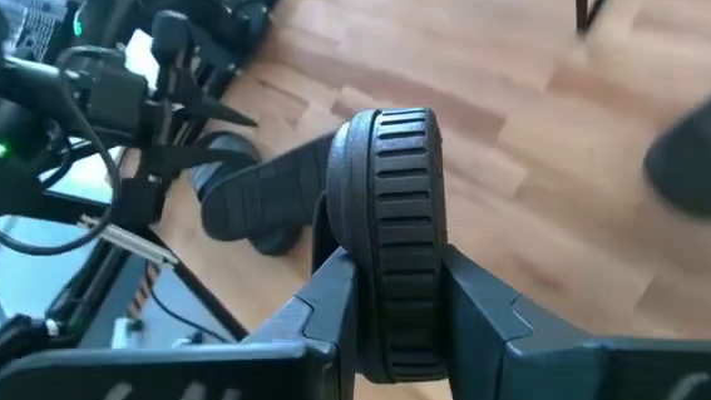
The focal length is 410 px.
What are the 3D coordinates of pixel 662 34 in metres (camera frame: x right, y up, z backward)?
(0.313, 0.169, -0.404)

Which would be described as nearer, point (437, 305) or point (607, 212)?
point (437, 305)

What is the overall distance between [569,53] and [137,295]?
0.730 meters

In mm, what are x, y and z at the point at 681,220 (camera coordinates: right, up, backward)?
(298, -18, -365)

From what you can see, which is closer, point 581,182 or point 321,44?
point 581,182

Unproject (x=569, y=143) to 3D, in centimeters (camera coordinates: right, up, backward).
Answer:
(22.6, 5.9, -42.2)

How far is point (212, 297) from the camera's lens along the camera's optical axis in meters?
0.598

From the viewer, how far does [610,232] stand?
389mm

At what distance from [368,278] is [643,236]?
1.280 feet

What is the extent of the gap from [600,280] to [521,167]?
0.446 feet

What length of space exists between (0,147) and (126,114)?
3.46 inches

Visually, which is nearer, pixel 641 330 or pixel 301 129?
pixel 641 330

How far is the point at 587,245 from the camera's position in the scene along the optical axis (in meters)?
0.395

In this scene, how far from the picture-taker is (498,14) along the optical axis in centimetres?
49.1

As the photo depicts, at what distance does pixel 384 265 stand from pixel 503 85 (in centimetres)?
43.8

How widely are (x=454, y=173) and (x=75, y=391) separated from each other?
0.461 m

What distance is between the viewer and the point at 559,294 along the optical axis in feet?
1.302

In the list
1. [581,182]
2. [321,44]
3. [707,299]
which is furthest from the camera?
[321,44]

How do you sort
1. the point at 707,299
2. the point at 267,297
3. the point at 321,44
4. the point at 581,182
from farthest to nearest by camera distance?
the point at 321,44 → the point at 267,297 → the point at 581,182 → the point at 707,299

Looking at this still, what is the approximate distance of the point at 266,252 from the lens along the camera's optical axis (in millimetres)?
556

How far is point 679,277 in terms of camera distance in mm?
358

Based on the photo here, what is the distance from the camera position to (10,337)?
24.93 inches

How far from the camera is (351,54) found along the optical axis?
58.2 centimetres
